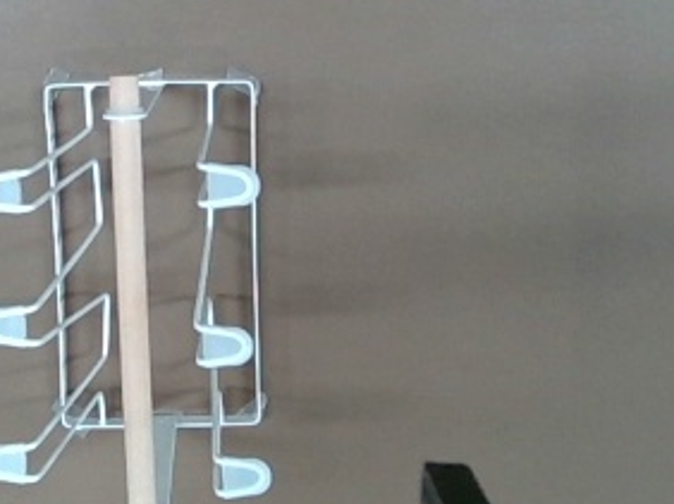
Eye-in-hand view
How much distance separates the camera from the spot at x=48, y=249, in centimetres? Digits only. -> 58.9
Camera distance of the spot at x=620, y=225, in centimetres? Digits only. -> 63.1
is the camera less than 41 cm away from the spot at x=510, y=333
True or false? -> False.
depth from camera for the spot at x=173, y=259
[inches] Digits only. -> 23.6
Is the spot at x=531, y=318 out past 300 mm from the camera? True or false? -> True.
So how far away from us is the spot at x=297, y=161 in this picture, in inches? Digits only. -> 23.4
